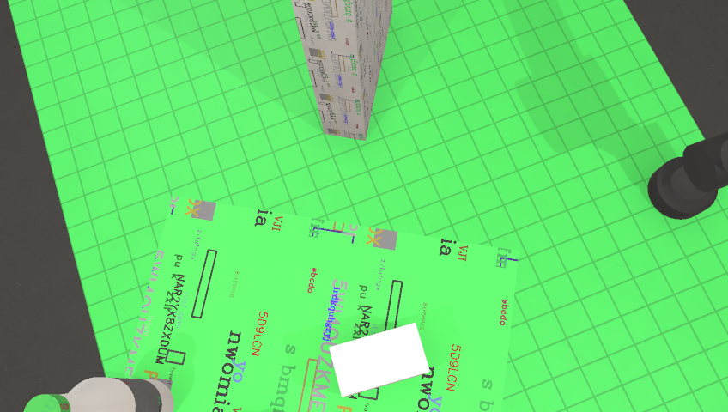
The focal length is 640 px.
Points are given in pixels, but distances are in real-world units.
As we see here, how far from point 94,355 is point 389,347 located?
107.1cm

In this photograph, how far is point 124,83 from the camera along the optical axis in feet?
2.757

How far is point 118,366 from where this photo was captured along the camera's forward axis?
73.8 centimetres

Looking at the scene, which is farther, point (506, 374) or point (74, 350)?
point (74, 350)

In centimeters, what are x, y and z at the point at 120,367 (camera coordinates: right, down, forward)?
(-28.2, 18.8, 73.8)

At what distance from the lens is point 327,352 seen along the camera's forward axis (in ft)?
2.407

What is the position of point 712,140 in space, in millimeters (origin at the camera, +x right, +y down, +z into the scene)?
(355, -67, 649)

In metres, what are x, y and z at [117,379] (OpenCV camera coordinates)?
(-0.239, 0.168, 0.616)

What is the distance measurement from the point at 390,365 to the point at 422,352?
0.035m

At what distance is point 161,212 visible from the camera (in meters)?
0.789

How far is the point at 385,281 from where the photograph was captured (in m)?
0.754

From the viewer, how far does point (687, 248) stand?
0.752 metres

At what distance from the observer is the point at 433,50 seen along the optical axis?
2.747ft

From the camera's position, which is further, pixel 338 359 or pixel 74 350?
pixel 74 350

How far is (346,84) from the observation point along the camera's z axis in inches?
26.08

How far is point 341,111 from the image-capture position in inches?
28.76

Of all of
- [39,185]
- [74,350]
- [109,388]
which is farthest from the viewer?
[39,185]

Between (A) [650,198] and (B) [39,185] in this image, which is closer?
(A) [650,198]

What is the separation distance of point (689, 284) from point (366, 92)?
0.437m

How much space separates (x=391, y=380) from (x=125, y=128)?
1.549ft

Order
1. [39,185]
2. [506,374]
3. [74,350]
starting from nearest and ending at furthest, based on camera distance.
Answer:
[506,374]
[74,350]
[39,185]

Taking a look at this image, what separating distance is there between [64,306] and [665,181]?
4.380ft

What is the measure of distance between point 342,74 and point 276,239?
234mm
